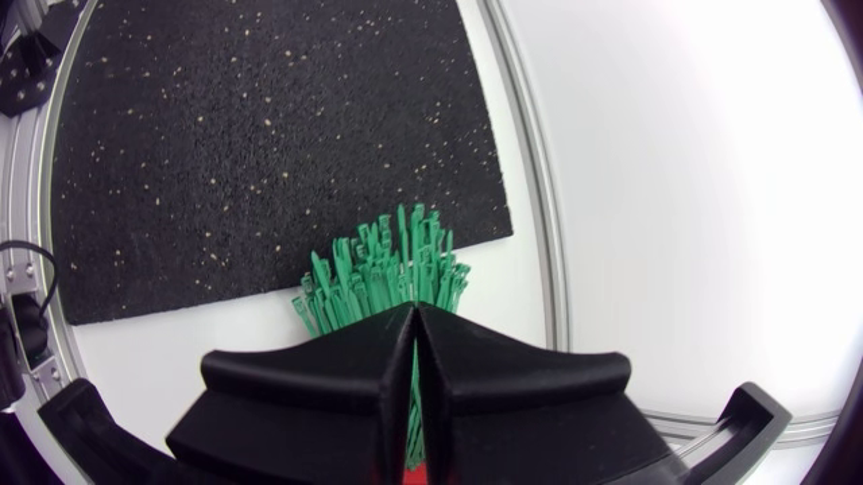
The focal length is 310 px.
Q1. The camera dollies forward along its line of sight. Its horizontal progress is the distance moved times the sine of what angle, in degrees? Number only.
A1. 37

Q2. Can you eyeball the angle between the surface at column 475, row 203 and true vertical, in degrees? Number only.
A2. 89

